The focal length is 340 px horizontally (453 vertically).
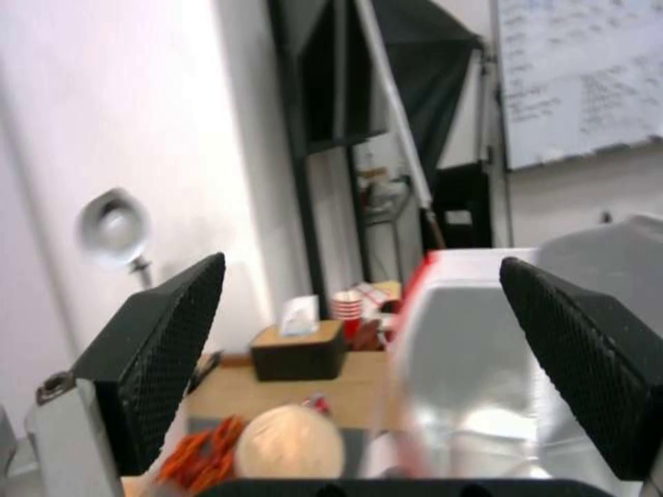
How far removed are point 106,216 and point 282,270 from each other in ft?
1.440

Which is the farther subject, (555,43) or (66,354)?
(555,43)

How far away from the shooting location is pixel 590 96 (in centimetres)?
196.3

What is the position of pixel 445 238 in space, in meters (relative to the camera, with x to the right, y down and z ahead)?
(0.912, -0.073, 2.638)

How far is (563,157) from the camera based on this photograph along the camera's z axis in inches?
82.00

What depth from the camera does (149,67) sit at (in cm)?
87.9

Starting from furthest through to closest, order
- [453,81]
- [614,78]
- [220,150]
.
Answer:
[614,78] > [453,81] > [220,150]

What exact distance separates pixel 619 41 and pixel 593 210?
85.6 cm

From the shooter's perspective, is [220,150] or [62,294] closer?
[220,150]

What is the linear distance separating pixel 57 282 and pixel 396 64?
132.8cm

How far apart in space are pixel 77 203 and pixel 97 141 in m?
0.197

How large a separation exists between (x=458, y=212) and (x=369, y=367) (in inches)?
79.71

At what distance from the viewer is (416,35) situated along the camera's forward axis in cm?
112.8

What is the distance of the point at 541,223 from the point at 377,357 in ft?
7.326

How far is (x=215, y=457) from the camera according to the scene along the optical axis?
61.2 cm

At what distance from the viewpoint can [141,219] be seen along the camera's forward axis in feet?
2.260

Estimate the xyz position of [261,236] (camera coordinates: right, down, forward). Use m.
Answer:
(-0.184, -0.029, 0.892)

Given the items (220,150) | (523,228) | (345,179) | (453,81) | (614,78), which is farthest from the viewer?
(523,228)

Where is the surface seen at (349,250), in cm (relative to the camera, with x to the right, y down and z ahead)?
(8.0, 0.1, 144.5)

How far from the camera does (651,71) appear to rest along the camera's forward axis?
6.097 ft

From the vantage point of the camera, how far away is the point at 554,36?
6.401 ft

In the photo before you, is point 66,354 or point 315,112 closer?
point 315,112

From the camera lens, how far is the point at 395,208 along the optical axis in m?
1.856
